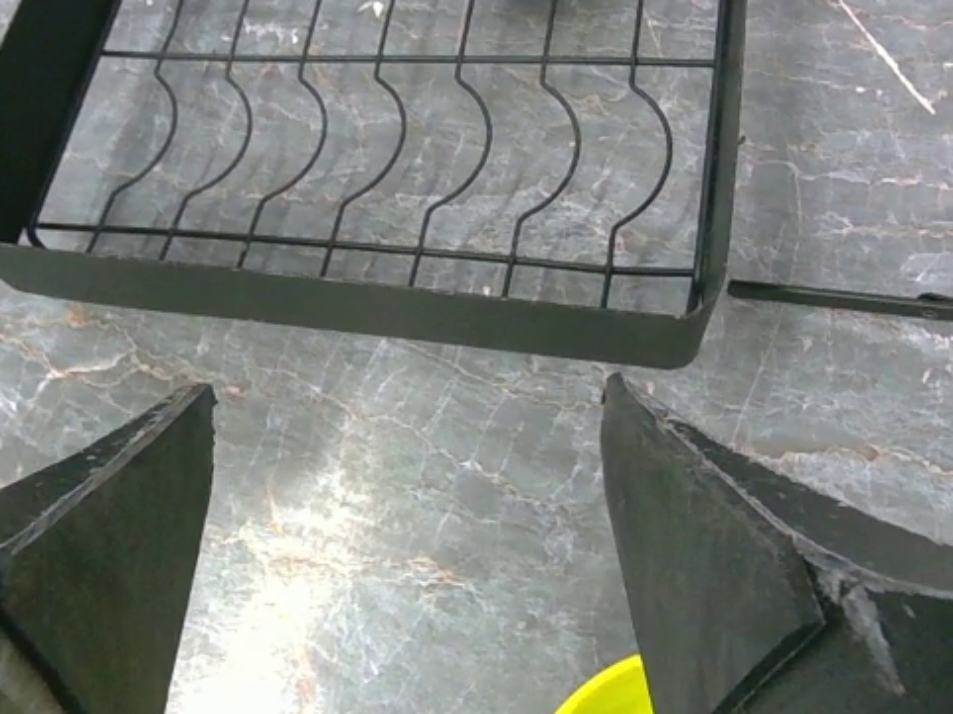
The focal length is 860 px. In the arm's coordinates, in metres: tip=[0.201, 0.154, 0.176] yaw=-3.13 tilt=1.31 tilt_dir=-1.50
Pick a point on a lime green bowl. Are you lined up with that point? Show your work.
Lime green bowl: at (613, 703)
Where the gripper would land, going straight down: (509, 543)
Error right in the image ~ 0.031 m
Error up in the image ~ -0.050 m
Image right, in the arm's axes = (cos(yaw), sin(yaw)) = (cos(-3.13), sin(-3.13)) = (-1.000, -0.012)
Image up, in the arm's axes = (-sin(yaw), cos(yaw)) = (0.012, -1.000)
Move = error right * image right + error up * image up = 0.031 * (-1.000, -0.012) + (-0.050) * (0.012, -1.000) = (-0.032, 0.050) m
New position = tip + move = (0.201, 0.154) + (-0.032, 0.050) = (0.169, 0.204) m
Length of the move = sqrt((-0.032)**2 + 0.050**2) = 0.059 m
Lined up (within 0.02 m)? 0.059 >= 0.02, so no
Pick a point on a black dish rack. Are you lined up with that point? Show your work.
Black dish rack: at (311, 133)
Where the gripper would land, going straight down: (509, 543)
Error right in the image ~ -0.080 m
Error up in the image ~ 0.181 m
Image right, in the arm's axes = (cos(yaw), sin(yaw)) = (cos(-3.13), sin(-3.13)) = (-1.000, -0.012)
Image up, in the arm's axes = (-sin(yaw), cos(yaw)) = (0.012, -1.000)
Move = error right * image right + error up * image up = -0.080 * (-1.000, -0.012) + 0.181 * (0.012, -1.000) = (0.082, -0.180) m
New position = tip + move = (0.201, 0.154) + (0.082, -0.180) = (0.283, -0.026) m
Length of the move = sqrt(0.082**2 + (-0.180)**2) = 0.198 m
Lined up (within 0.02 m)? 0.198 >= 0.02, so no
